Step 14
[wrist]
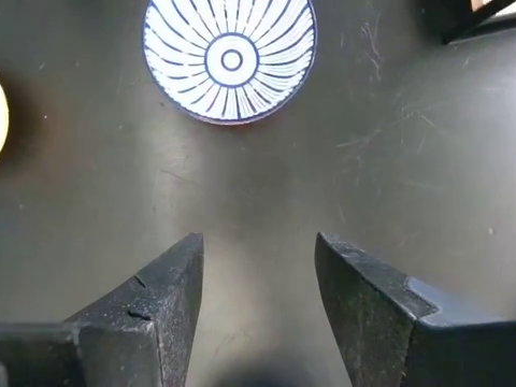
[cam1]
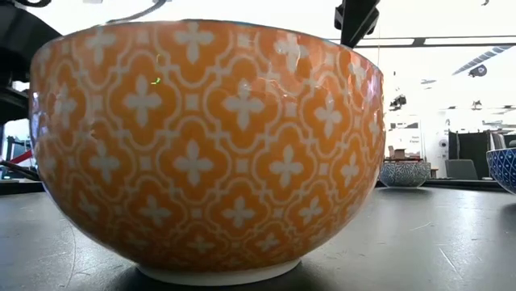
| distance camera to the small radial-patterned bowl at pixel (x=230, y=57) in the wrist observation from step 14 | 28.4 centimetres |
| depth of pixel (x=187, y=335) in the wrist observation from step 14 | 8.4 centimetres |
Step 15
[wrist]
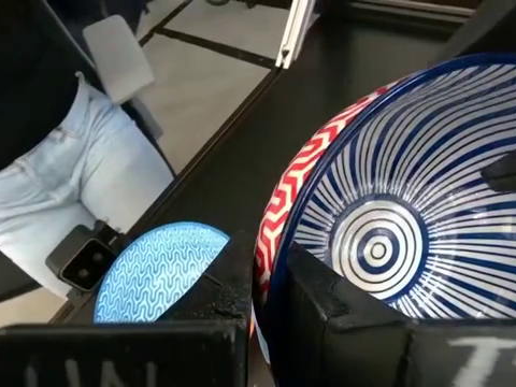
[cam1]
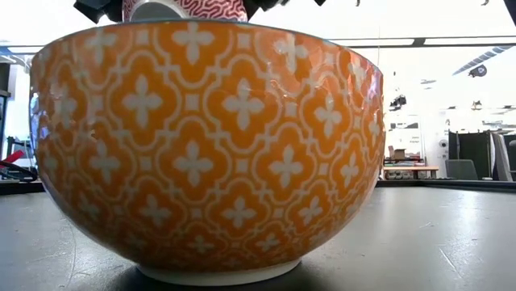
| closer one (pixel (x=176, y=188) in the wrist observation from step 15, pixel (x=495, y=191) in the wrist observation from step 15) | pixel (x=495, y=191) in the wrist observation from step 15 |
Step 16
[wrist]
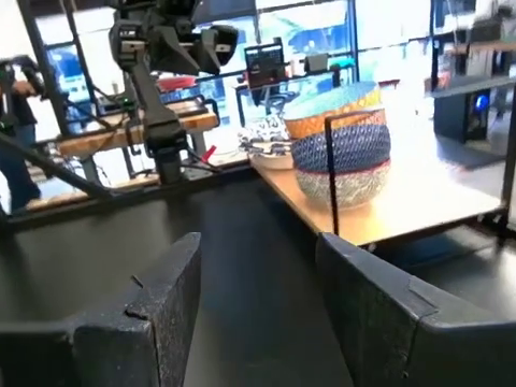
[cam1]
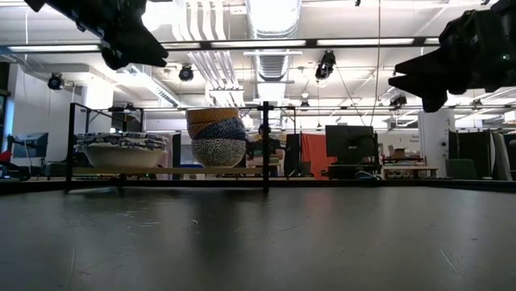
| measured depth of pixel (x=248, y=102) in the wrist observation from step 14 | 28.1 centimetres |
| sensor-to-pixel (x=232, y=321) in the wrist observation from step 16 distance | 32.7 centimetres |
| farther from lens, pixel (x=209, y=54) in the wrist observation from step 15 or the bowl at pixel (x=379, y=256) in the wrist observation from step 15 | pixel (x=209, y=54) in the wrist observation from step 15 |
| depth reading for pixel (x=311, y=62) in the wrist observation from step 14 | 24.0 centimetres |
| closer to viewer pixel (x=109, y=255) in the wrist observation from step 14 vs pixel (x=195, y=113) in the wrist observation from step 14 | pixel (x=195, y=113) in the wrist observation from step 14 |
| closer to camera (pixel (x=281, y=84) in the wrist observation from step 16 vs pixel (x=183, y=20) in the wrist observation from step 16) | pixel (x=183, y=20) in the wrist observation from step 16 |
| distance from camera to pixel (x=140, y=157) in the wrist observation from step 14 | 28.9 centimetres |
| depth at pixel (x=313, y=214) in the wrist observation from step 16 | 42.2 centimetres |
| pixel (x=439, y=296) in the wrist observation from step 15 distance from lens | 14.0 centimetres |
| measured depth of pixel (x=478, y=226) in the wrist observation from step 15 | 13.7 centimetres |
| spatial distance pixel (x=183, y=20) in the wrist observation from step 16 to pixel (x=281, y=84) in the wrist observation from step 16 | 313.2 centimetres |
